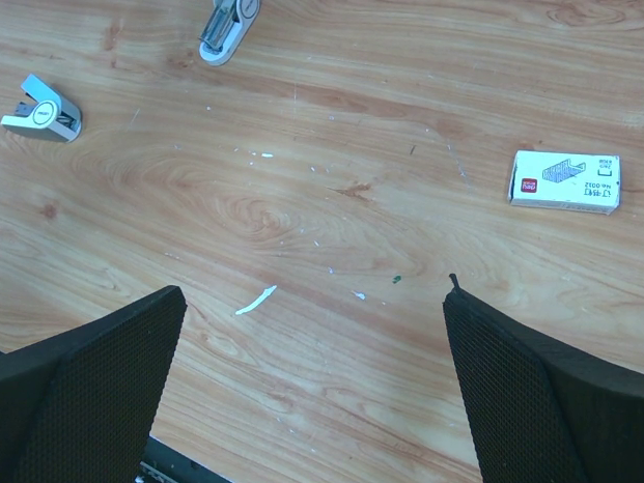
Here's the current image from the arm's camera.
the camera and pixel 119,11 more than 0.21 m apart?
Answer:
Yes
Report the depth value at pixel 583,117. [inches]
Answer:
10.7 in
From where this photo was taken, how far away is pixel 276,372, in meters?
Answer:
0.288 m
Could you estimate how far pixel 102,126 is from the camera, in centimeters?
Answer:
38.2 cm
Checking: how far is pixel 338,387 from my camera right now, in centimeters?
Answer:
27.5 cm
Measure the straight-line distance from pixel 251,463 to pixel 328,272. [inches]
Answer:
5.1 in
